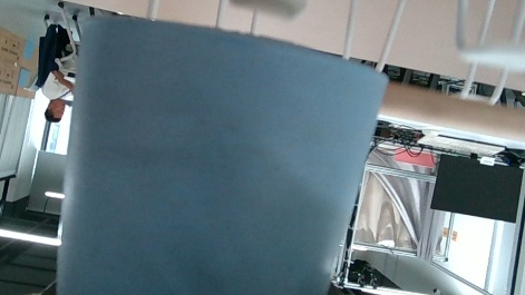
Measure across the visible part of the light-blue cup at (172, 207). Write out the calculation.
Real size ≈ 6.5 cm
Opposite edges: (66, 194), (346, 229)
Apparent size = √((346 - 66)² + (229 - 194)²) = 282 px
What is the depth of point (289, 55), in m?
0.079
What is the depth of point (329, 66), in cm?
8.2
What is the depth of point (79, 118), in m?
0.093
